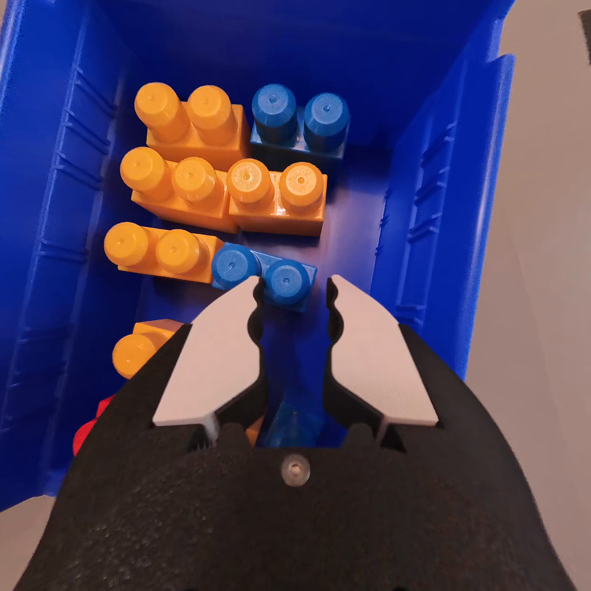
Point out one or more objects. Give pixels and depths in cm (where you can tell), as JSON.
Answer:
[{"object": "red block", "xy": [88, 426]}, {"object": "blue two-stud block", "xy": [265, 275]}, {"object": "orange block", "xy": [134, 351], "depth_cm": 14.3}, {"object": "blue bin", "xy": [448, 160], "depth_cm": 12.3}]

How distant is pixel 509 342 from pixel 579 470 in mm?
108

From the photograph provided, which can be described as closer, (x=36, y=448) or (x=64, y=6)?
(x=64, y=6)

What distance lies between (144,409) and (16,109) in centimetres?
15.0

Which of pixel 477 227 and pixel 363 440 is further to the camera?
pixel 477 227

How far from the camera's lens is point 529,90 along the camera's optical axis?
0.689ft

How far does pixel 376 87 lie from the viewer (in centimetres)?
15.3

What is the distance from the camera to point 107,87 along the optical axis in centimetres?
14.8

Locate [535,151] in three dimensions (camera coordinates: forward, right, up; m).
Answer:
(0.207, 0.200, 0.120)

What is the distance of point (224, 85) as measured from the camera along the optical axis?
6.72 inches

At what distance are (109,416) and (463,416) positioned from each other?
0.294 feet

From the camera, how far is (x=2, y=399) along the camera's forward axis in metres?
0.125

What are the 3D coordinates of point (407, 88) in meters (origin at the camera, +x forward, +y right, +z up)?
(0.150, 0.068, 0.126)

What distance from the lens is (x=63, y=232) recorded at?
13.9 centimetres

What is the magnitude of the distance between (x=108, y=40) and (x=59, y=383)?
0.204 metres

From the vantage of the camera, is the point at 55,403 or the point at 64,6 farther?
the point at 55,403

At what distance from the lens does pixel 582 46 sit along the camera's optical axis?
21.1 centimetres

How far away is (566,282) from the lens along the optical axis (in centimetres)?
20.0
